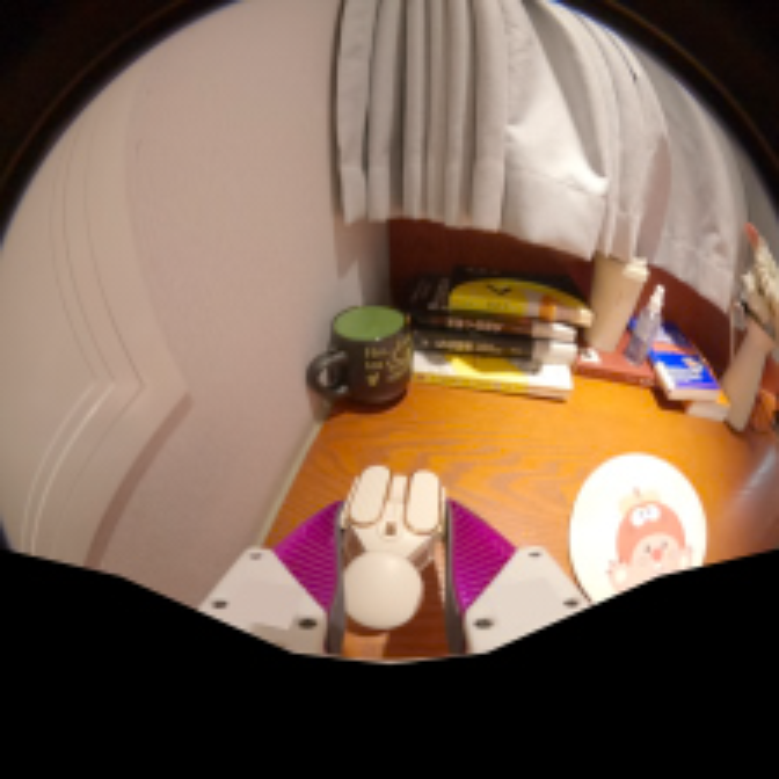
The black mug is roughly 9.2cm across.
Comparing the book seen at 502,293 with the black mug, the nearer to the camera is the black mug.
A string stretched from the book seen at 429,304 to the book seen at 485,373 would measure 12.3cm.
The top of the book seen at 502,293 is 9.5cm above the work surface.
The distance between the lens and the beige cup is 31.4cm.
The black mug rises 9.9cm from the work surface.
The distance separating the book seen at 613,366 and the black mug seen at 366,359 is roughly 36.2cm.
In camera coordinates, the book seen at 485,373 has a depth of 36.0cm.
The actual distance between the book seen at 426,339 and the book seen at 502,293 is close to 12.6cm.
